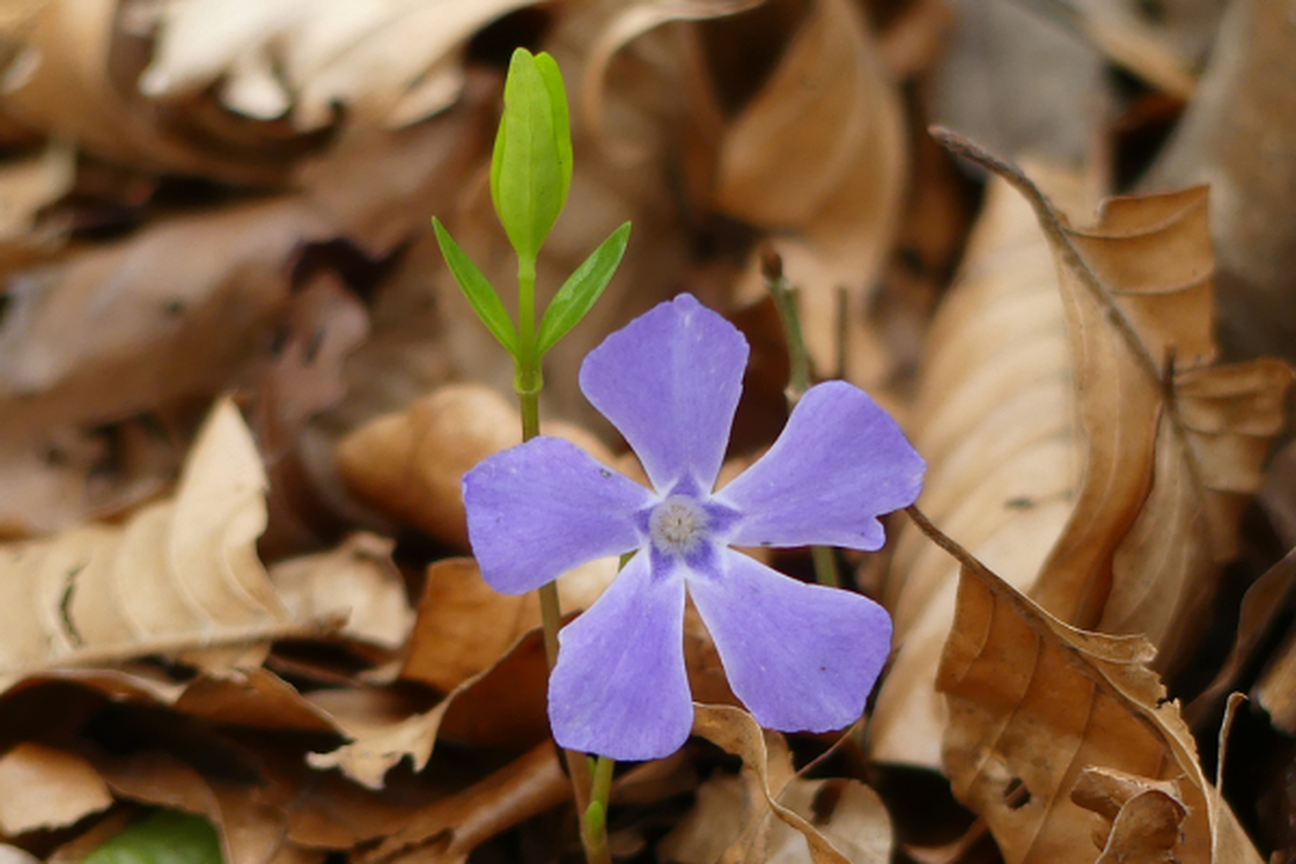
(1) Looking at the picture, what's the actual width of the green bud at column 532, row 152?
Solution: 0.5 centimetres
(2) How broad is the purple flower at column 694, row 536?
Solution: 3.0 centimetres
(3) Could you tell me how long the small green sprout at column 532, row 217 is in the real world?
Solution: 2.3 centimetres
(4) Ignore everything else; how wide is the small green sprout at column 532, row 217?
Solution: 1.4 centimetres
